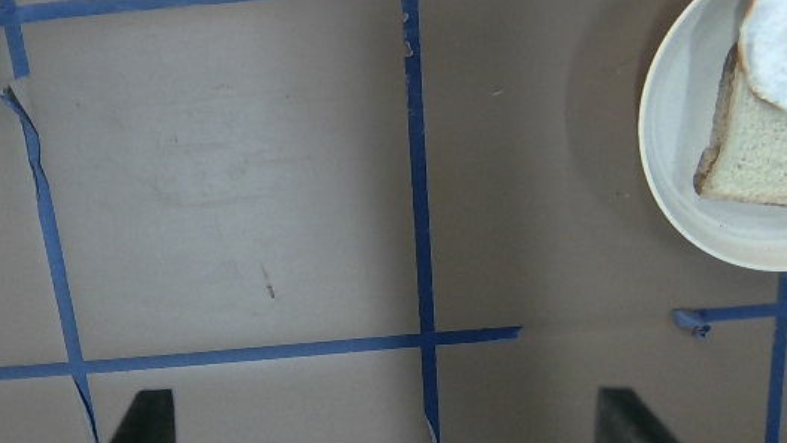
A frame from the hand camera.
(1) Does the plate near <750, 236> appear on the right-hand side relative to the gripper?
Options: No | Yes
Solution: Yes
(2) how far forward along the tool axis is the plate near <750, 236> relative to the finger tips
Options: 60 cm | 28 cm
Solution: 28 cm
